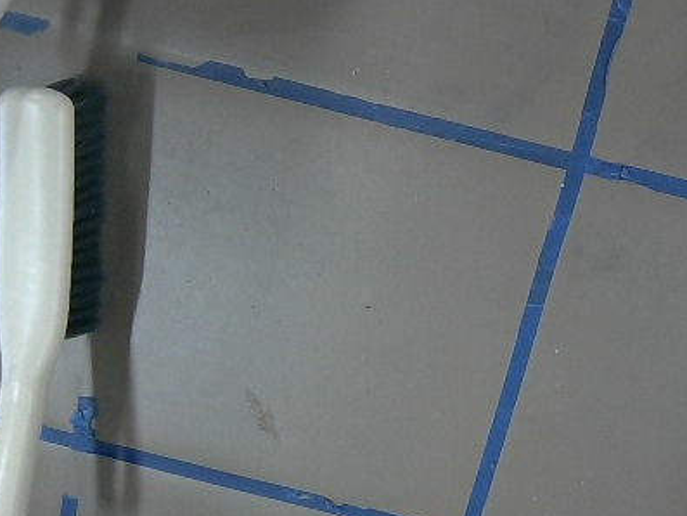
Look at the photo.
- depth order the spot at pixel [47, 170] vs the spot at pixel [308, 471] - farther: the spot at pixel [308, 471]
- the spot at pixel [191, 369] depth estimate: 19.5 inches
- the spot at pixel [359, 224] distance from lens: 18.3 inches
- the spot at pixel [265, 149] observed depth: 18.2 inches
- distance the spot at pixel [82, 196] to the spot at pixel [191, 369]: 4.7 inches
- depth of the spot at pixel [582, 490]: 18.8 inches
